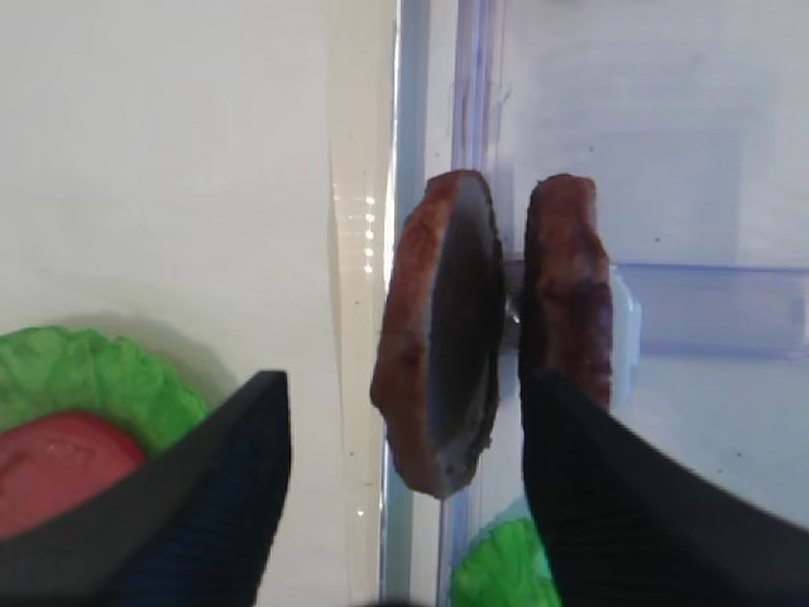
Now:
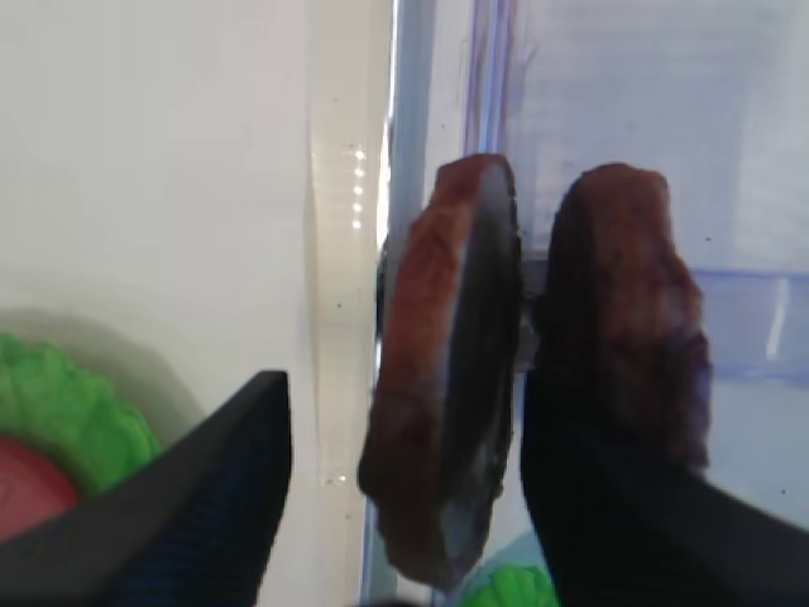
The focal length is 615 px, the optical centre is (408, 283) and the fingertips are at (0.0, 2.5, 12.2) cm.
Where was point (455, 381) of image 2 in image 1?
[438, 325]
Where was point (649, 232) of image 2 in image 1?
[574, 216]
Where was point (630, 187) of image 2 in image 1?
[565, 188]
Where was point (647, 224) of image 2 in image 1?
[574, 211]
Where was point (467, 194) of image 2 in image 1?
[445, 195]
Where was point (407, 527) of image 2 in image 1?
[406, 435]
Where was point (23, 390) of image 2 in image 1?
[103, 376]
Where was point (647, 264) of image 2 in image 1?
[570, 238]
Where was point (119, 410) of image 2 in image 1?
[182, 390]
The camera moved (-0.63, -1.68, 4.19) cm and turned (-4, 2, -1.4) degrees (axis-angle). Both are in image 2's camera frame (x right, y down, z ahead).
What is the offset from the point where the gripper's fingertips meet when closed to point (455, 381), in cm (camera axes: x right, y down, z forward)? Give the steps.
Same point in image 1: (438, 325)
Lens distortion: small
Corrected for the turn = (438, 325) rotated by (4, -2, 1.4) degrees = (416, 282)
Shift in y = 282 - 381 = -99 px
Pixels from centre = 282 - 283 = -1 px
Depth = (focal length × move down - pixels from centre × move ahead) / shift = (615 × (-1.68) - (-1) × 4.19) / (-99) = (-1033.2 - (-4.19)) / (-99) = -1029.01 / (-99) = 10.4 cm
Right of the camera = (x - centre x) × depth / focal length = (455 - 408) × 10.4 / 615 = 0.8 cm
Down from the camera = (y - centre y) × depth / focal length = (381 - 283) × 10.4 / 615 = 1.7 cm
From the fingertips = (right, down, depth) - fingertips = (0.8, 1.7, 10.4) - (0.0, 2.5, 12.2) = (0.8, -0.8, -1.8) cm
Would closing now pinch that exact spot? maybe
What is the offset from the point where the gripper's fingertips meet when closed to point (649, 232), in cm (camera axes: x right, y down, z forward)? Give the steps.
Same point in image 1: (574, 216)
Lens distortion: small
Corrected for the turn = (574, 216) rotated by (4, -2, 1.4) degrees = (555, 177)
Shift in x = 555 - 649 = -94 px
Pixels from centre = 555 - 408 = 147 px
Depth = (focal length × move right - pixels from centre × move ahead) / shift = (615 × (-0.63) - 147 × 4.19) / (-94) = (-387.45 - 615.93) / (-94) = -1003.38 / (-94) = 10.7 cm
Right of the camera = (x - centre x) × depth / focal length = (649 - 408) × 10.7 / 615 = 4.2 cm
Down from the camera = (y - centre y) × depth / focal length = (232 - 283) × 10.7 / 615 = -0.9 cm
From the fingertips = (right, down, depth) - fingertips = (4.2, -0.9, 10.7) - (0.0, 2.5, 12.2) = (4.2, -3.4, -1.5) cm
Would closing now pinch that exact spot? no
